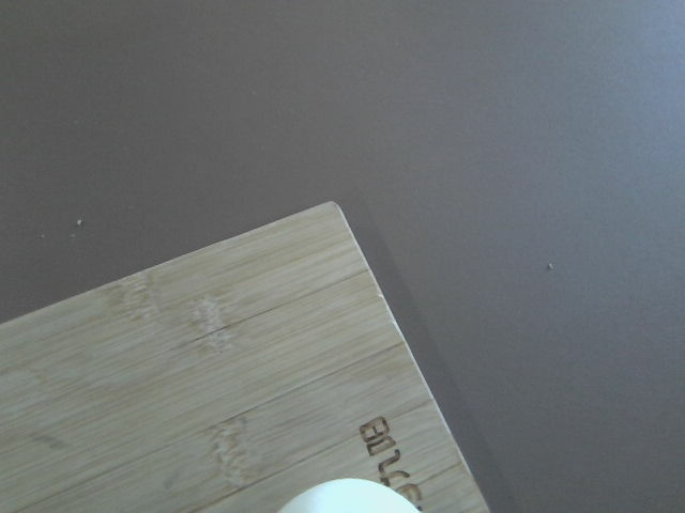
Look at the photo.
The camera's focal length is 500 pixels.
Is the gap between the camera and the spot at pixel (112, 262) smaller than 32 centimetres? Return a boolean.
True
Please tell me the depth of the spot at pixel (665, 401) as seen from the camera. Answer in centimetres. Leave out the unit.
19.7
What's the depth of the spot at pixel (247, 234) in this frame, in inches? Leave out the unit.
7.7
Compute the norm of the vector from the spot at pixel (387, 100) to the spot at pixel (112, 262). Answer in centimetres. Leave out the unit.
14.4
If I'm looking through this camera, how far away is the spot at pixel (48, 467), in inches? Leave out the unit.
6.4
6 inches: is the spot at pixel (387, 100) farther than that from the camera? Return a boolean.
True
